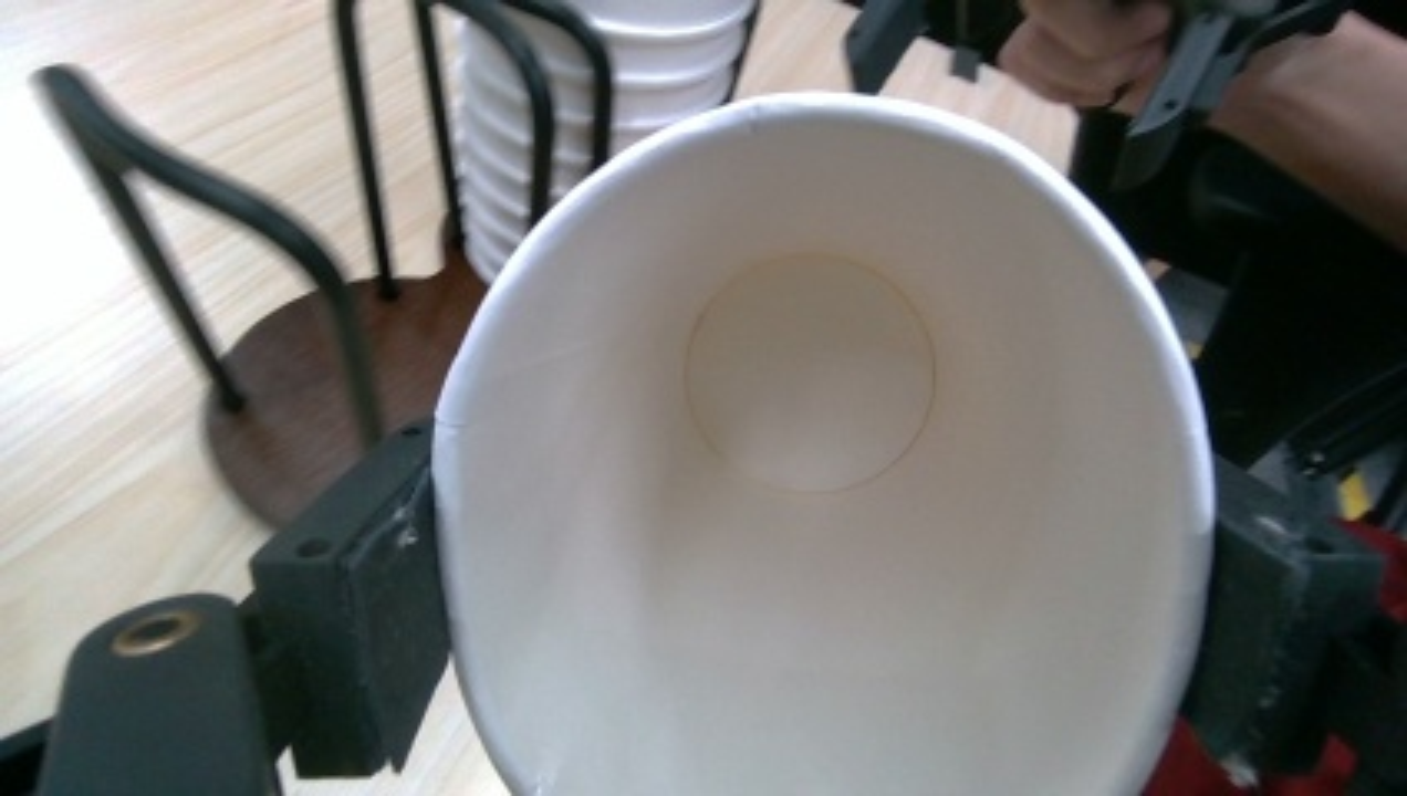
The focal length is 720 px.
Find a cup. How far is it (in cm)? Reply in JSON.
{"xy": [821, 482], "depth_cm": 15.0}
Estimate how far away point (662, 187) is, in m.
0.08
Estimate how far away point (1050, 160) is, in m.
0.47
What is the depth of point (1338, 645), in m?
0.06
